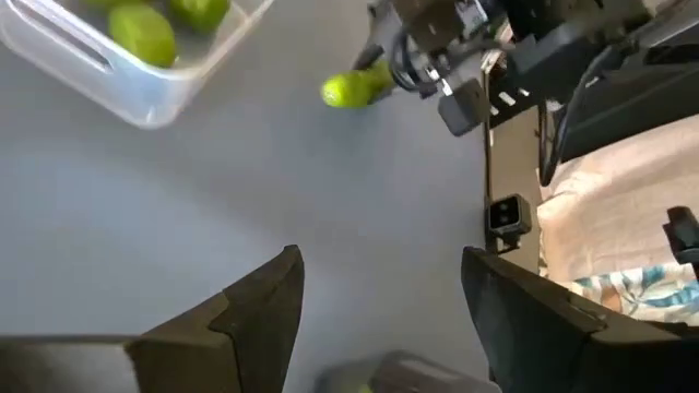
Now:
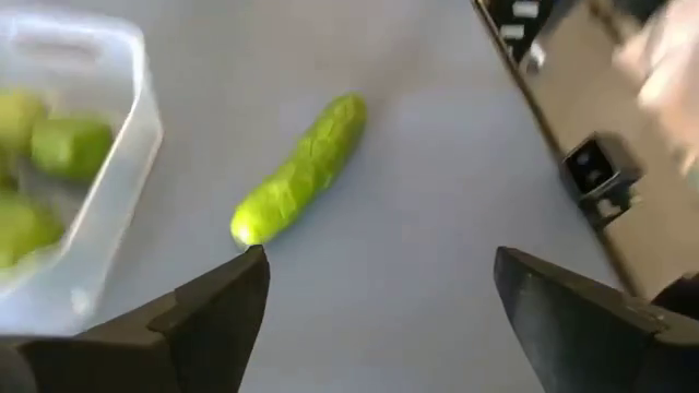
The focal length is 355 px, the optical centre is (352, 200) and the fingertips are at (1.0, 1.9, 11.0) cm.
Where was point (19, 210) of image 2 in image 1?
[162, 23]
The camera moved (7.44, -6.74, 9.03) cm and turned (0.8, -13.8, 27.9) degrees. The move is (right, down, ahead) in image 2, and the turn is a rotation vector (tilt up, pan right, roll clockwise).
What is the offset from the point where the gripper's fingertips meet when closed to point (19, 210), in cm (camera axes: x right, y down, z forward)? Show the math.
Match in image 1: (162, 23)
Lens distortion: small
Without the rotation = (162, 23) rotated by (-0.8, 13.8, -27.9) degrees = (208, 126)
Shift in x = 208 - 19 = 189 px
Pixels from centre = 208 - 352 = -144 px
Depth = (focal length · move right - pixels from centre · move ahead) / shift = (355 · 7.44 - (-144) · 9.03) / 189 = (2641.2 - (-1300.32)) / 189 = 3941.52 / 189 = 20.9 cm
Right of the camera ≈ -19.9 cm
Down from the camera ≈ 0.6 cm
Offset = (right, down, depth) - fingertips = (-19.9, 0.6, 20.9) - (1.0, 1.9, 11.0) = (-20.9, -1.3, 9.9) cm
Is that point where the fingertips would close? no
